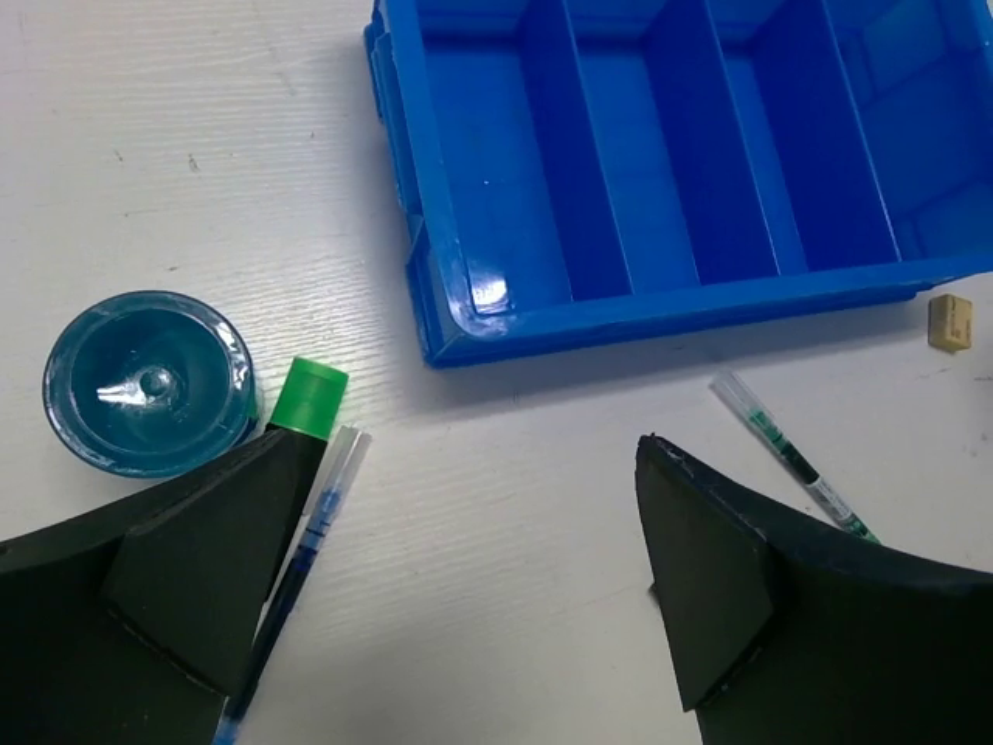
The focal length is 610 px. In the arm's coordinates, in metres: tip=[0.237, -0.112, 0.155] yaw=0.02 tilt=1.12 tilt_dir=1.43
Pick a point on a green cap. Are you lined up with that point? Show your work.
Green cap: pixel (315, 387)
Where the gripper would land if lowered vertically: (379, 477)
Error right in the picture ≈ -0.032 m
Error up in the picture ≈ 0.038 m
Picture right, in the arm's axes = (cos(yaw), sin(yaw)) = (cos(0.02), sin(0.02)) = (1.000, 0.020)
Picture up, in the arm's axes = (-sin(yaw), cos(yaw)) = (-0.020, 1.000)
Move = error right · picture right + error up · picture up = -0.032 · (1.000, 0.020) + 0.038 · (-0.020, 1.000) = (-0.033, 0.037) m
New position = tip + move = (0.237, -0.112) + (-0.033, 0.037) = (0.204, -0.075) m
Distance to move = √((-0.033)² + 0.037²) = 0.050 m
Lined up (within 0.02 m)? 0.050 ≥ 0.02, so no
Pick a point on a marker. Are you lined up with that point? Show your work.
Marker: pixel (733, 391)
Where the gripper would land if lowered vertically: (379, 477)
Error right in the picture ≈ 0.197 m
Error up in the picture ≈ 0.052 m
Picture right, in the arm's axes = (cos(yaw), sin(yaw)) = (cos(0.02), sin(0.02)) = (1.000, 0.020)
Picture up, in the arm's axes = (-sin(yaw), cos(yaw)) = (-0.020, 1.000)
Move = error right · picture right + error up · picture up = 0.197 · (1.000, 0.020) + 0.052 · (-0.020, 1.000) = (0.196, 0.056) m
New position = tip + move = (0.237, -0.112) + (0.196, 0.056) = (0.433, -0.056) m
Distance to move = √(0.196² + 0.056²) = 0.204 m
Lined up (within 0.02 m)? 0.204 ≥ 0.02, so no
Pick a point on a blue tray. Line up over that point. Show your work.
Blue tray: pixel (632, 169)
Where the gripper would land if lowered vertically: (379, 477)
Error right in the picture ≈ 0.135 m
Error up in the picture ≈ 0.176 m
Picture right, in the arm's axes = (cos(yaw), sin(yaw)) = (cos(0.02), sin(0.02)) = (1.000, 0.020)
Picture up, in the arm's axes = (-sin(yaw), cos(yaw)) = (-0.020, 1.000)
Move = error right · picture right + error up · picture up = 0.135 · (1.000, 0.020) + 0.176 · (-0.020, 1.000) = (0.131, 0.179) m
New position = tip + move = (0.237, -0.112) + (0.131, 0.179) = (0.368, 0.067) m
Distance to move = √(0.131² + 0.179²) = 0.222 m
Lined up before the move (within 0.02 m)? 0.222 ≥ 0.02, so no
